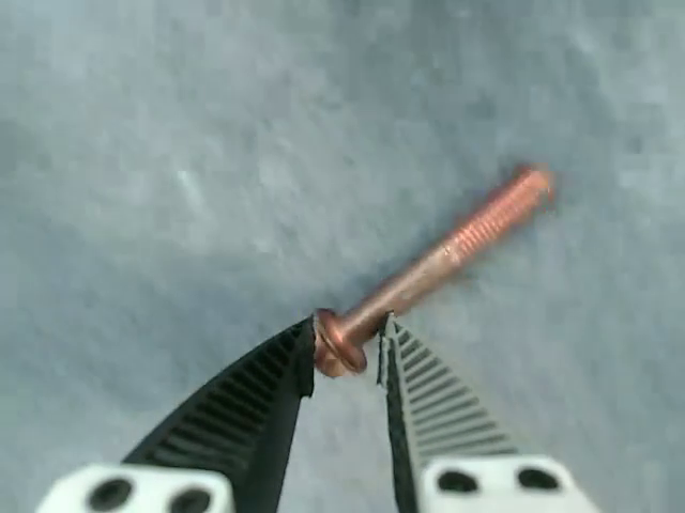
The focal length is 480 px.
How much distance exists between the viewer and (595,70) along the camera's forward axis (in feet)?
0.36

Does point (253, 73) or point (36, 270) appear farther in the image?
point (36, 270)

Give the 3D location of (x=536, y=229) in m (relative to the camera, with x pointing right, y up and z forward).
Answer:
(0.049, 0.007, 0.123)

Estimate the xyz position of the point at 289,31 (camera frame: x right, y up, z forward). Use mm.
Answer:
(-12, 51, 110)

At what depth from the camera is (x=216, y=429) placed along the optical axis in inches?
3.55

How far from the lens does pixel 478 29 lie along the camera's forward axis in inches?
4.23

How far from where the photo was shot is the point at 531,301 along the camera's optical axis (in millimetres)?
131

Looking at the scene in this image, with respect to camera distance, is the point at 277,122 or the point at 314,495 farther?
the point at 314,495

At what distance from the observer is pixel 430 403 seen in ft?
0.31

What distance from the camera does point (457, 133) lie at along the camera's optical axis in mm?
116

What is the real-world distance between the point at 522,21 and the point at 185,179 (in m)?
0.09

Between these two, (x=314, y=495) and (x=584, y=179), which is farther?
(x=314, y=495)

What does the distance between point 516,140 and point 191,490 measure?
10.0 cm

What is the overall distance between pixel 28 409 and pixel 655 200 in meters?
0.19

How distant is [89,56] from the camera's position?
0.376 ft

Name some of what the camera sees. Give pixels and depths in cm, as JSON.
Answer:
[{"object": "copper bolt", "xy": [450, 250], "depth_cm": 12.2}]

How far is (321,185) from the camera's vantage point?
0.12m

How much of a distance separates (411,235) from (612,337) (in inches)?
2.48
